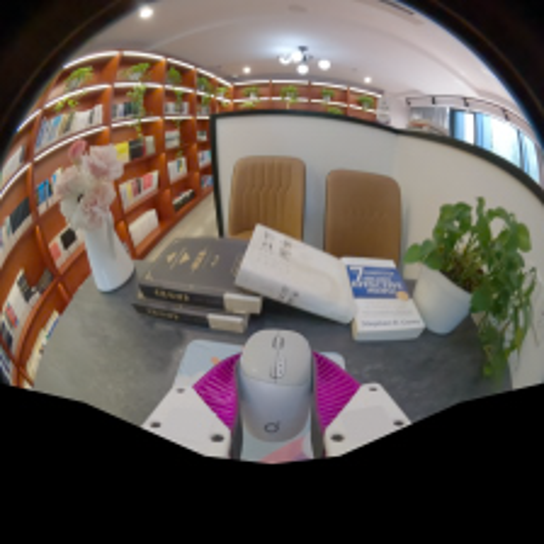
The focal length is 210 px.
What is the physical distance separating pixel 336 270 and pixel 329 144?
97.6 cm

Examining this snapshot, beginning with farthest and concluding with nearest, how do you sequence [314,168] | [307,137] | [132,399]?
[314,168] > [307,137] > [132,399]

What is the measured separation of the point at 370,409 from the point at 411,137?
49.08 inches

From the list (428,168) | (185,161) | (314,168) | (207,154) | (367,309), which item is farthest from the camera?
(207,154)

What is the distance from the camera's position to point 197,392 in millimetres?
92

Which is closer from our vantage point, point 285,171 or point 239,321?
point 239,321

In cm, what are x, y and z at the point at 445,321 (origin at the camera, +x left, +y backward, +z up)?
(-32.9, -29.1, -9.6)

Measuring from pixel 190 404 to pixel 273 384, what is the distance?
4.8cm

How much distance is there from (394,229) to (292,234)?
1.774 ft

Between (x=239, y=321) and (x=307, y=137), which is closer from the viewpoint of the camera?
(x=239, y=321)

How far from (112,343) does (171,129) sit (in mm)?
2688

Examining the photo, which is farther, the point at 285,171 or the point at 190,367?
the point at 285,171

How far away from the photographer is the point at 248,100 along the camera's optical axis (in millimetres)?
3267

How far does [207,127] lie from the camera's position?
118.06 inches

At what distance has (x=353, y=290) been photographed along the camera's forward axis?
15.28 inches

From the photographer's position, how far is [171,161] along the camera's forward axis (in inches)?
87.09

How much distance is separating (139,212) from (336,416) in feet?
8.142

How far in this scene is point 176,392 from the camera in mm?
88

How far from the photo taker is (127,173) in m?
1.559

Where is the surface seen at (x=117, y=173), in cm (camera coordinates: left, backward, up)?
(27.8, -27.2, 17.6)

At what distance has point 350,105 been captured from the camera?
3.017 metres

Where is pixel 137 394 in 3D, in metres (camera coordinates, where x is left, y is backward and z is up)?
(0.211, -0.235, -0.192)

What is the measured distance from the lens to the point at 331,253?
0.920m
